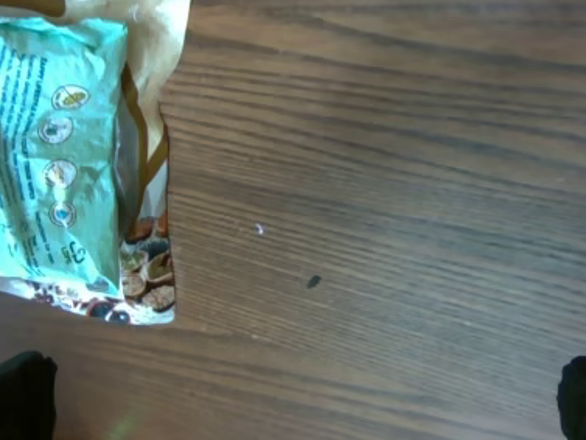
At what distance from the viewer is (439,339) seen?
8.44 inches

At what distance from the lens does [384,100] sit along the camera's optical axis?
0.176 metres

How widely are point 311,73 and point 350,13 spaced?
1.04 inches

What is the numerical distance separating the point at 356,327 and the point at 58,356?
247 millimetres

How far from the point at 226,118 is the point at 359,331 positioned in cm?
11.2

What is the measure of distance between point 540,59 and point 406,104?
4.5cm

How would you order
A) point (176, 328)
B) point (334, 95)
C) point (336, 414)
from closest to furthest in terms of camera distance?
point (334, 95) → point (336, 414) → point (176, 328)

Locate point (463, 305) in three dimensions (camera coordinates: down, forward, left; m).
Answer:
(0.034, 0.201, -0.069)

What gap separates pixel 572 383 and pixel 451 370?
5.33 inches

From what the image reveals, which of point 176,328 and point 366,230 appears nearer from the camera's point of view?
point 366,230

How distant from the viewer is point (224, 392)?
0.991ft

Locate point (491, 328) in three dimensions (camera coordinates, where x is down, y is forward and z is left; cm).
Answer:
(4.4, 20.0, -8.0)

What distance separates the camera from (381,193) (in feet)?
0.636

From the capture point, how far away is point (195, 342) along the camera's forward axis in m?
0.292

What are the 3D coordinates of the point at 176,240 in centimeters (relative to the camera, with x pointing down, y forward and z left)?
(1.0, 25.8, 5.8)

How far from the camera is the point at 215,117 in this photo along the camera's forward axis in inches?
8.34

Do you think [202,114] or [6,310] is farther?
[6,310]

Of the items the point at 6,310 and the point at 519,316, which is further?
the point at 6,310

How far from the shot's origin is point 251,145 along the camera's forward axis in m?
0.211

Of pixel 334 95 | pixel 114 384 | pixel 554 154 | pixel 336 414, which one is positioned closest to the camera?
pixel 554 154

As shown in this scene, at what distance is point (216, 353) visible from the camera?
288mm

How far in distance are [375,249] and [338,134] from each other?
5.1 cm

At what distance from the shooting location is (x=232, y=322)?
26.9 centimetres
